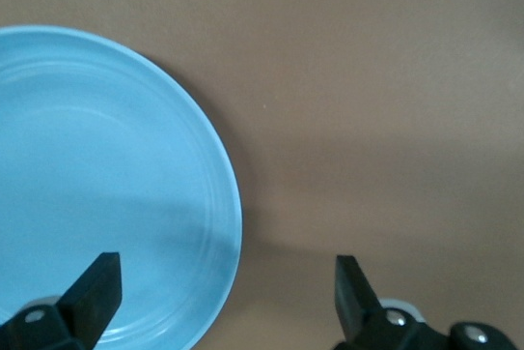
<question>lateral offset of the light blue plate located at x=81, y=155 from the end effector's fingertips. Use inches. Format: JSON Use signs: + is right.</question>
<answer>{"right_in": -3.4}</answer>
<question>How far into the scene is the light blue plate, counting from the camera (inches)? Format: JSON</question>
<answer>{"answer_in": 8.2}</answer>
